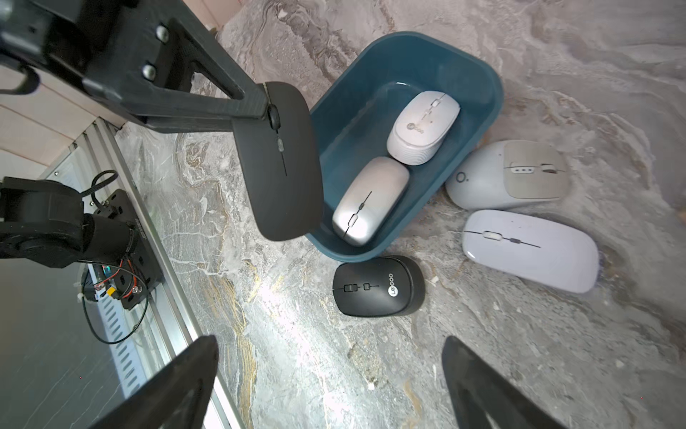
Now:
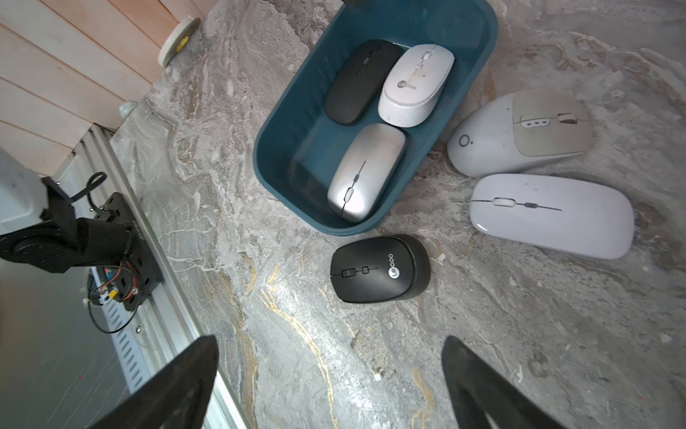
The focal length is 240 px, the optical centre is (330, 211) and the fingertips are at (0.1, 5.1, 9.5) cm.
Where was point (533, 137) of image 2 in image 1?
[520, 182]
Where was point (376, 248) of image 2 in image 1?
[378, 267]
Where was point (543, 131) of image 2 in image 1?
[529, 178]
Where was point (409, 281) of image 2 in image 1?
[406, 300]
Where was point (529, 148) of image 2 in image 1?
[516, 191]
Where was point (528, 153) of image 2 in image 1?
[515, 195]
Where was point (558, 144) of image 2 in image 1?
[540, 190]
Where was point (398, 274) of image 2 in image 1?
[396, 292]
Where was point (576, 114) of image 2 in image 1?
[556, 165]
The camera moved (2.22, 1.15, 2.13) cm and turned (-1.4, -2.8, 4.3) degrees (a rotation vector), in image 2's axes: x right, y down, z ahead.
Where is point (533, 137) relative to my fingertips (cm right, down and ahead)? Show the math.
In image 1: (520, 182)
Lens distortion: small, but non-square pixels can throw off triangulation
Depth by eye ≈ 20.4 cm
Right of the camera ≈ 17.4 cm
Down from the camera ≈ -5.8 cm
From the fingertips = (right, down, depth) - fingertips = (17.4, -5.8, 20.4) - (0.1, 5.1, 9.5) = (17.3, -10.9, 10.9) cm
Would the fingertips close on that exact spot? no
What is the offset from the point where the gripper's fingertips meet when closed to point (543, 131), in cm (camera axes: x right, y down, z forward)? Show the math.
In image 1: (529, 178)
Lens distortion: small, but non-square pixels can throw off triangulation
Depth by eye ≈ 20.3 cm
Right of the camera ≈ 18.2 cm
Down from the camera ≈ -6.3 cm
From the fingertips = (right, down, depth) - fingertips = (18.2, -6.3, 20.3) - (0.1, 5.1, 9.5) = (18.1, -11.4, 10.8) cm
Would the fingertips close on that exact spot? no
